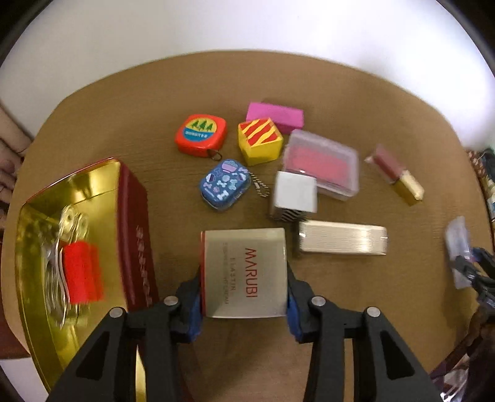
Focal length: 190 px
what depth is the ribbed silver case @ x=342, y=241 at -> 0.139 meters.
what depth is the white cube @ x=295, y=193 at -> 0.142 meters.
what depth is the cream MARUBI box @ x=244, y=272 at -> 0.093 meters.
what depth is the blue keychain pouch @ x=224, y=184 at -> 0.153 meters.
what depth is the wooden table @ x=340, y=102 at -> 0.227 meters.
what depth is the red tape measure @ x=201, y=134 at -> 0.177 meters.
